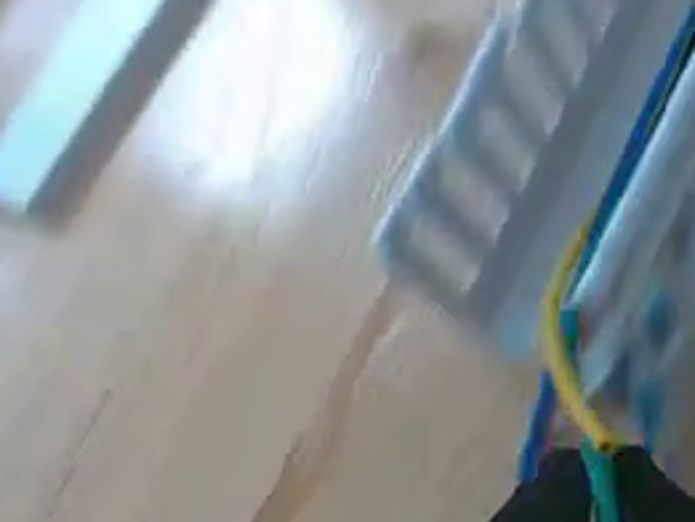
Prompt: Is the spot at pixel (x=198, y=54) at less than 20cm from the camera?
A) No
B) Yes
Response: A

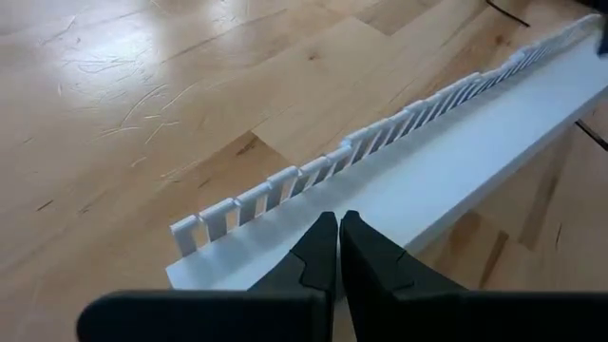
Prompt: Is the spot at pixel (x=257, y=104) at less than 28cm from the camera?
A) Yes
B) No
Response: A

